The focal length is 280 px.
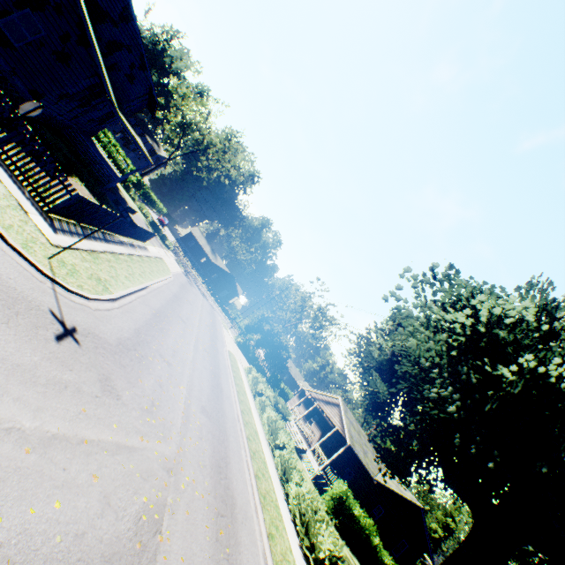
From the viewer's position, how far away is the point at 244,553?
24.1 ft

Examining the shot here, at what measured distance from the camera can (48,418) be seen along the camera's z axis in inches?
180

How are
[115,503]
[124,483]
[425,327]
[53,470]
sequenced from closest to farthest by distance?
[53,470]
[115,503]
[124,483]
[425,327]

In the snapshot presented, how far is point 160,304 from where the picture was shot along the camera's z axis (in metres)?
16.0

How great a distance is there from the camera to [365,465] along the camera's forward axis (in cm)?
2484

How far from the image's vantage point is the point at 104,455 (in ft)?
16.9

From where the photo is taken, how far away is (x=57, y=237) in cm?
904

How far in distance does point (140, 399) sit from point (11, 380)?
3548mm

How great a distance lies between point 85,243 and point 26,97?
10354 millimetres

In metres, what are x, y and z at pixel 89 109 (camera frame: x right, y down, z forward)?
(-14.83, -13.27, 21.72)

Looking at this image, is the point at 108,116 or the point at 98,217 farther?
the point at 108,116

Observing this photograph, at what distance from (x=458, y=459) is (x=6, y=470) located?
581 inches

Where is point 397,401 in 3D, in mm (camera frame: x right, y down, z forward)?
(8010, 8255, 19641)

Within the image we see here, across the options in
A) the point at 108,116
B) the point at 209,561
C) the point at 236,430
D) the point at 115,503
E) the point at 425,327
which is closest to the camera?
the point at 115,503

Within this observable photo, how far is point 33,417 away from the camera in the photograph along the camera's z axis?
4.36 metres

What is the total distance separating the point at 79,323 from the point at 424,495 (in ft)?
342

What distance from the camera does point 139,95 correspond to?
25328 millimetres

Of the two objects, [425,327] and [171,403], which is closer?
[171,403]

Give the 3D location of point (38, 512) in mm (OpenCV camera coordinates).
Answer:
(-3095, 2916, 3582)

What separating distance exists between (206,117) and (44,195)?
4619cm

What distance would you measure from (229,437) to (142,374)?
5.65 meters

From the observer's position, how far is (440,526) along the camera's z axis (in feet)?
177

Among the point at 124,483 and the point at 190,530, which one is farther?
the point at 190,530
